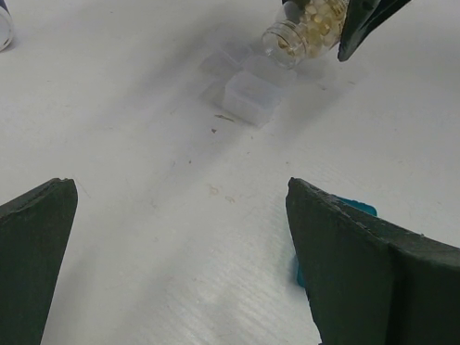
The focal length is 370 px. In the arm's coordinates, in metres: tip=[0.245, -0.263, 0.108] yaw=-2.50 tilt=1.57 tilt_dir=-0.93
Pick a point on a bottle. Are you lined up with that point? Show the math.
Bottle: at (306, 29)
Where the gripper would land if it went straight down: (172, 268)
Offset right in the picture ≈ 0.092 m
Offset up in the picture ≈ 0.151 m
Picture right, in the arm's axes = (cos(yaw), sin(yaw)) = (cos(-2.50), sin(-2.50)) = (-0.801, -0.598)
Picture up, in the arm's axes = (-sin(yaw), cos(yaw)) = (0.598, -0.801)
Move = offset right · picture right + offset up · picture up = 0.092 · (-0.801, -0.598) + 0.151 · (0.598, -0.801) = (0.017, -0.176) m
New position = tip + move = (0.245, -0.263) + (0.017, -0.176) = (0.262, -0.439) m
Distance to move = √(0.017² + (-0.176)²) = 0.177 m
Lined up (within 0.02 m)? 0.177 ≥ 0.02, so no
